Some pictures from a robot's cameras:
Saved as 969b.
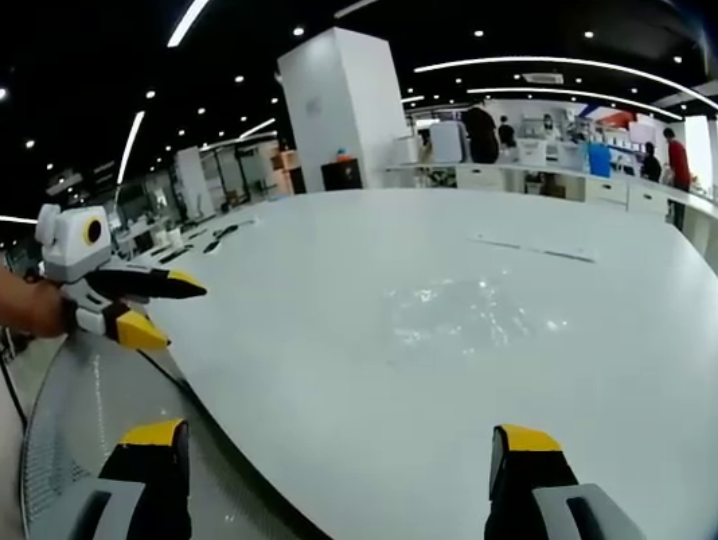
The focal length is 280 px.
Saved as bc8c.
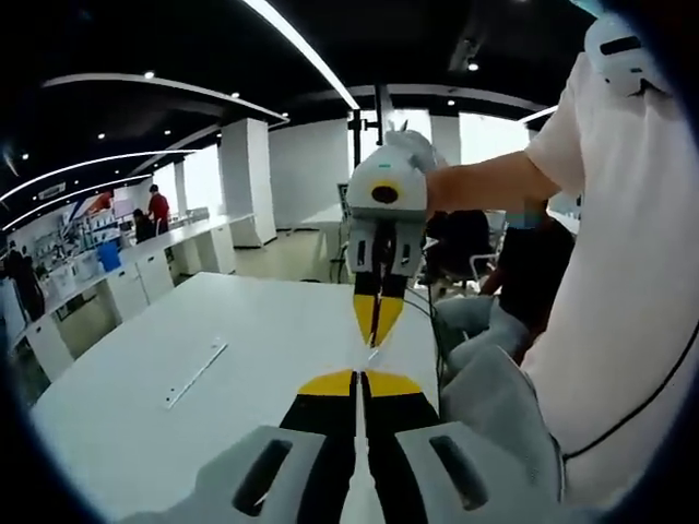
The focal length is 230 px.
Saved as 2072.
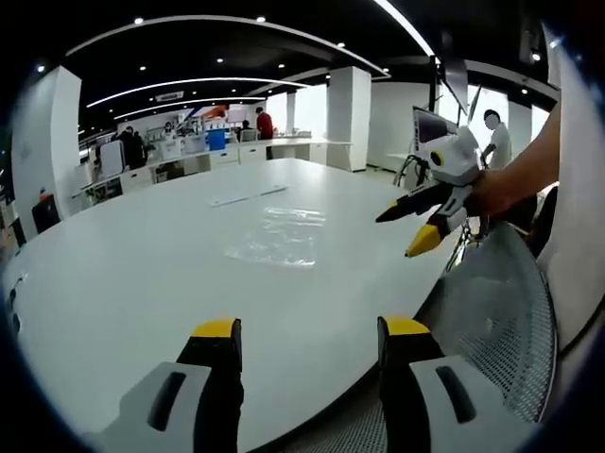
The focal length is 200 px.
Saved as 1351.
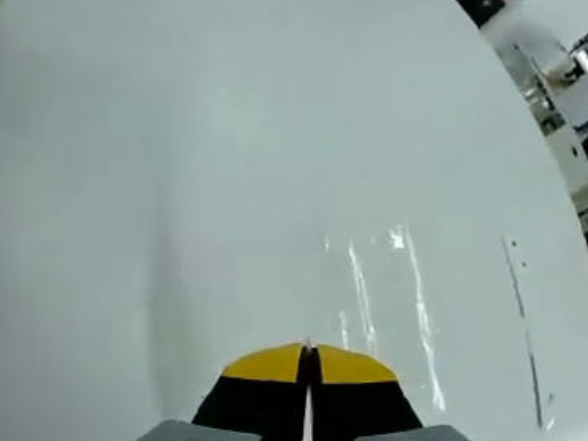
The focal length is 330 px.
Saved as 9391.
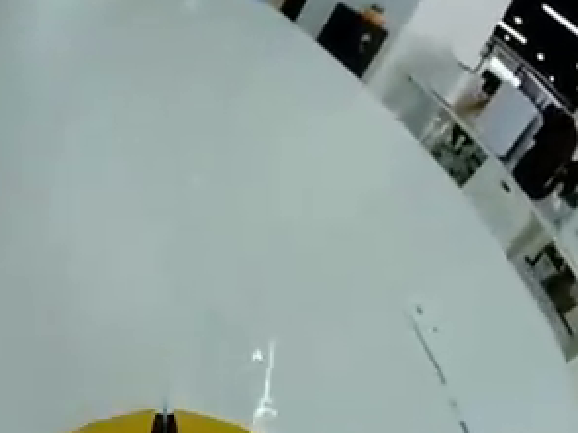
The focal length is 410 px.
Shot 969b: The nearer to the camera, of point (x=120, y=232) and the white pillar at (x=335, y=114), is the white pillar at (x=335, y=114).
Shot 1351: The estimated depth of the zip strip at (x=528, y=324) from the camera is one foot.
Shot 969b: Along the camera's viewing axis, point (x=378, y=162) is ten feet out.
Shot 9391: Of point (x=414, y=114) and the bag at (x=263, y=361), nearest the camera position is the bag at (x=263, y=361).
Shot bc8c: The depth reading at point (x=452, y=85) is nine feet.
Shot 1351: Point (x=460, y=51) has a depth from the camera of two feet.
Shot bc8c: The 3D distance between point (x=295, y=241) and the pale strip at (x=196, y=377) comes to fourteen feet.
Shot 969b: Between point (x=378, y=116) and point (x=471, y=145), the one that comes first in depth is point (x=471, y=145).
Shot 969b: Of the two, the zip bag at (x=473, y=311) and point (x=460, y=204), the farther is point (x=460, y=204).
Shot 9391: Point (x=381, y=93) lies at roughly ten feet from the camera.
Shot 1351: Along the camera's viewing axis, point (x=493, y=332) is one foot out.
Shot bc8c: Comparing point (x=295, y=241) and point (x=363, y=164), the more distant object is point (x=295, y=241).
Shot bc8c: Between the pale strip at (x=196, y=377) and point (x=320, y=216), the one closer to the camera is the pale strip at (x=196, y=377).
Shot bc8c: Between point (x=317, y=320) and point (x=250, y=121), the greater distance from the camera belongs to point (x=250, y=121).
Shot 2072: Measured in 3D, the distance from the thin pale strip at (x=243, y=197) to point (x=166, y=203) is one foot.
